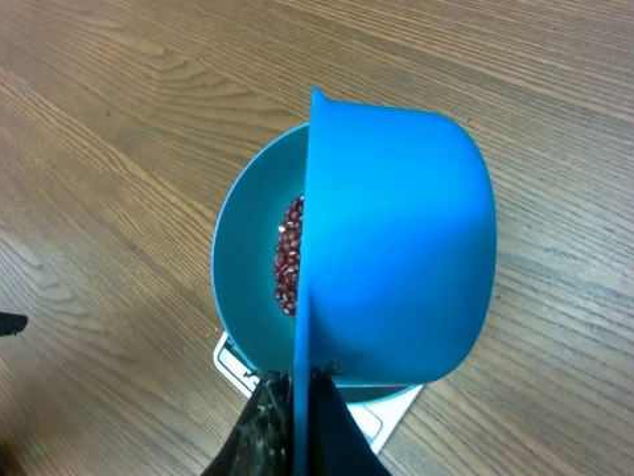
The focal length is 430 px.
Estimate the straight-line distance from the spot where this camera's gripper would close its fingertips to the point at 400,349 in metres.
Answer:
0.03

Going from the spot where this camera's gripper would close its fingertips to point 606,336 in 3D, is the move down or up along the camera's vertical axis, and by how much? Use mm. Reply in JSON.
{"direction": "down", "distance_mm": 28}

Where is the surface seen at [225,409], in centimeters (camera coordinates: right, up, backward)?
(-8.0, -14.8, -36.9)

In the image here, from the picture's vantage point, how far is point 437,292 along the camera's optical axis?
100 millimetres

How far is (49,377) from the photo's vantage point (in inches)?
17.84

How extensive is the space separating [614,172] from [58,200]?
538 millimetres

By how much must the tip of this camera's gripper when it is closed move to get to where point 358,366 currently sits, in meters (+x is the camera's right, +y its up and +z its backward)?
(0.012, 0.003, -0.008)

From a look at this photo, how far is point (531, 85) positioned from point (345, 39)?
16.0 centimetres

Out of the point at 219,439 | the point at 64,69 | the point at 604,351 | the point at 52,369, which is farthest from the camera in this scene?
the point at 64,69

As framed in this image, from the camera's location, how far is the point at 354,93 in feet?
1.20

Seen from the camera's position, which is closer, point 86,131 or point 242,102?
point 242,102

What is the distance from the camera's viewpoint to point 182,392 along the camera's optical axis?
1.268ft

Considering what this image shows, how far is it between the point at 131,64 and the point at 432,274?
491 millimetres

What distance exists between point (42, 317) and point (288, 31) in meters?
0.41

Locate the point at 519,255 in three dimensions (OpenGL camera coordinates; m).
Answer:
(0.141, -0.012, -0.301)

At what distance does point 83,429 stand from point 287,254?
0.995 ft

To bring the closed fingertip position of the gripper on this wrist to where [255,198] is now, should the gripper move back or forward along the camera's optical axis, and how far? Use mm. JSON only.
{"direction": "forward", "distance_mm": 198}

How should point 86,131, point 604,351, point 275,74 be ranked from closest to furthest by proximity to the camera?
point 604,351
point 275,74
point 86,131

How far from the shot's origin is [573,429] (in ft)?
0.90

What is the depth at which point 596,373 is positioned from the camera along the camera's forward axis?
10.80 inches

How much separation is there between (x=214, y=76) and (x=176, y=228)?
0.518 ft

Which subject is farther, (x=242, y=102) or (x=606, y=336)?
(x=242, y=102)

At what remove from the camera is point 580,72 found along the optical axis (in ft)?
0.99

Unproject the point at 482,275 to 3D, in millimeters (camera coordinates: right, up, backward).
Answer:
(40, -9, -105)

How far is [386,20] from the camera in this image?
366mm

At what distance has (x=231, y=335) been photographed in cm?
26.2

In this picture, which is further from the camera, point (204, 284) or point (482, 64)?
point (204, 284)
